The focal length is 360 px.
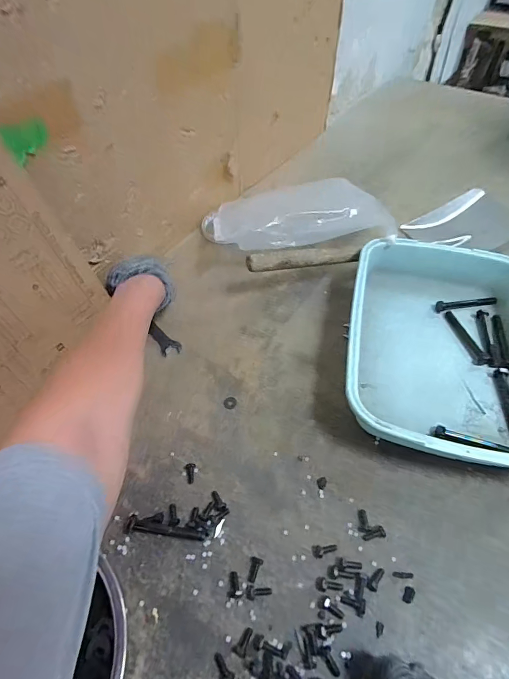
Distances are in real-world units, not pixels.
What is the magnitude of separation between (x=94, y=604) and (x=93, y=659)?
36 millimetres

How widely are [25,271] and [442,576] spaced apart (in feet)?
1.65

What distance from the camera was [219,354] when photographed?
0.49 meters

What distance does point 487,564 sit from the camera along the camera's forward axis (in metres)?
0.33

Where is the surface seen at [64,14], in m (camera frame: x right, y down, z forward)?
(-0.192, -0.328, 0.366)

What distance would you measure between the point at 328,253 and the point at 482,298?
0.24 m

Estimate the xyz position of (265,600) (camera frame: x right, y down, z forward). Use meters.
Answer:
(0.010, 0.231, 0.321)

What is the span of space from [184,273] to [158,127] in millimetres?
210

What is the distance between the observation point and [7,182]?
362 mm

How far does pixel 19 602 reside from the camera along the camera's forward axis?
0.17m

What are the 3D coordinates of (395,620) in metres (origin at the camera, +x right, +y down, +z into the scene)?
(0.120, 0.240, 0.309)

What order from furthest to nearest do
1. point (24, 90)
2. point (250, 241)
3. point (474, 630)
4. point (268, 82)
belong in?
point (268, 82) > point (250, 241) > point (24, 90) > point (474, 630)

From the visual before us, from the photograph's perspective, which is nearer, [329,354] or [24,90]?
[24,90]

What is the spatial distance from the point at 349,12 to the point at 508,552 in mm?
1075

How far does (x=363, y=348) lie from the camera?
1.590 ft

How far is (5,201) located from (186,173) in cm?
30.6

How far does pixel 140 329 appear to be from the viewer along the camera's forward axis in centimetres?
37.2

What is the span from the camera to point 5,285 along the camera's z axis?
1.200ft

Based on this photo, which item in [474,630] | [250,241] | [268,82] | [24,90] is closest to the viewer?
[474,630]

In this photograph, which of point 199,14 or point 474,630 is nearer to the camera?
point 474,630

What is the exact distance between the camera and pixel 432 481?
0.38m

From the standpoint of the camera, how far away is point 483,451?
0.34 m

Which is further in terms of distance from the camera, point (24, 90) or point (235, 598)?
point (24, 90)
